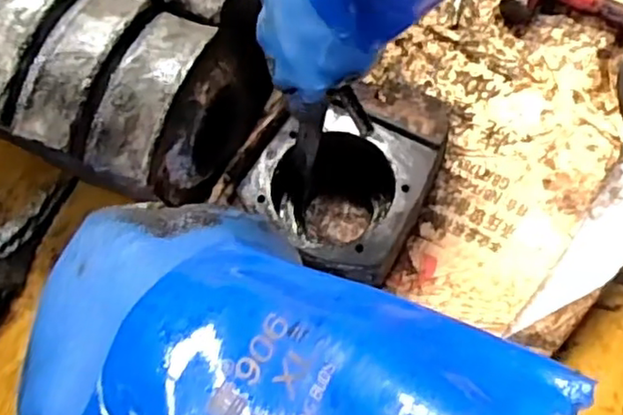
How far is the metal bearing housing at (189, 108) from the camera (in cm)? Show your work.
Edges: (233, 28), (133, 191)
Real size ~ 18.2 cm
Size in the image = sqrt((233 - 133)**2 + (191 - 28)**2) = 191 px
Focal length ~ 660 px
Depth = focal length * real size / size in the image = 660 * 18.2 / 191 = 62.9 cm
